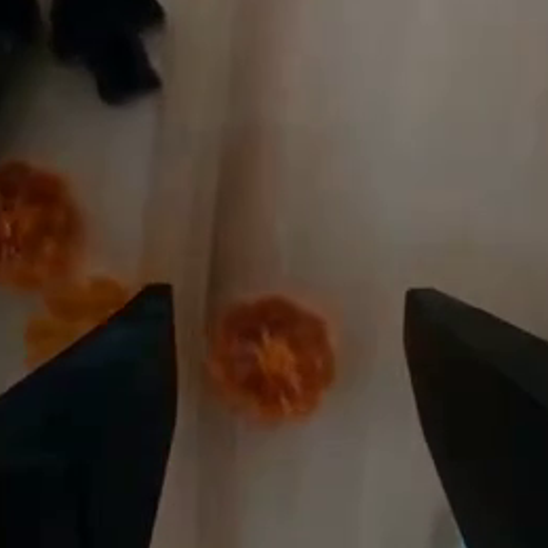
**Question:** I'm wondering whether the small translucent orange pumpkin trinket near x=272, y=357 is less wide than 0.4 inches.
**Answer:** no

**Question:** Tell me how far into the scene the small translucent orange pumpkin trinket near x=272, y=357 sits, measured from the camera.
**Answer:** 4.9 inches

